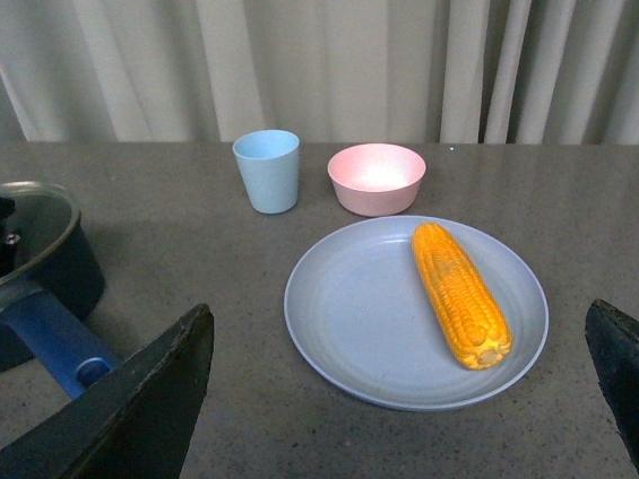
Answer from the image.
Exceeds 20mm in width: the corn? (Y/N)
Answer:
Y
Estimate the distance from the camera to the corn. Use mm. Just the number.
Answer:
339
